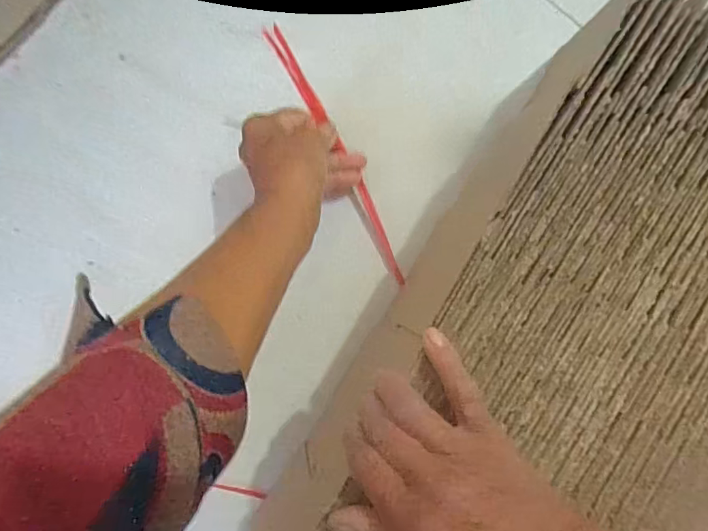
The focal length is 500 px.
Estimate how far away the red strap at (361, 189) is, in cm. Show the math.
Edges: (270, 27), (404, 280)
Real span ≈ 22.6 cm
Span in the image = √((404 - 270)² + (280 - 27)²) = 286 px
Distance from the camera = focal length × real span / span in the image = 500 × 22.6 / 286 = 39.5 cm
